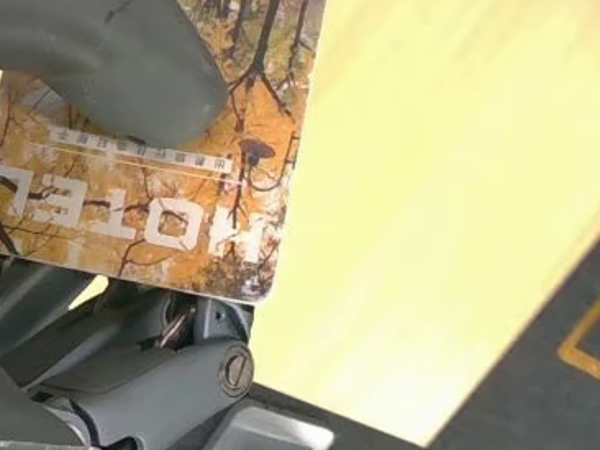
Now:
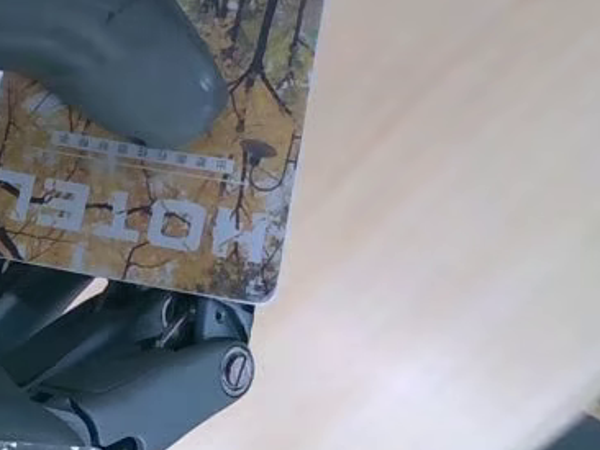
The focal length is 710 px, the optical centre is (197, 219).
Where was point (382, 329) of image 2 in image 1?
[425, 110]
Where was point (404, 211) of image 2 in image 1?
out of view
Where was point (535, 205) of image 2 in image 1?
out of view
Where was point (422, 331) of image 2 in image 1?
[460, 113]
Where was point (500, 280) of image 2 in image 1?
[524, 57]
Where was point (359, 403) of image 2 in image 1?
[412, 199]
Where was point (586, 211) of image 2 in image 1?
out of view
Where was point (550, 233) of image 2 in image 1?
[561, 4]
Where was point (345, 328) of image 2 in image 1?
[392, 105]
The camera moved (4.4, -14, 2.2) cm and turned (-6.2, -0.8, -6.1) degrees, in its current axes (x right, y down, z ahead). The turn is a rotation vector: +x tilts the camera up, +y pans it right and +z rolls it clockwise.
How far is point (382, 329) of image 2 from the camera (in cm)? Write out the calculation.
In image 1: (425, 110)
Lens distortion: small
Without the rotation = (425, 110) rotated by (6.2, 0.8, 6.1) degrees = (456, 55)
Shift in y = 55 − 329 = -274 px
Pixels from centre = 55 − 219 = -164 px
Depth = (focal length × move down − pixels from centre × move ahead) ÷ shift = (710 × (-14) − (-164) × 2.2) ÷ (-274) = (-9940 − (-360.8)) ÷ (-274) = -9579.2 ÷ (-274) = 35.0 cm
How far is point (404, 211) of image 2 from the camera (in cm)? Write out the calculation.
In image 1: out of view, so can't triangulate
Depth by eye ≈ 30.6 cm
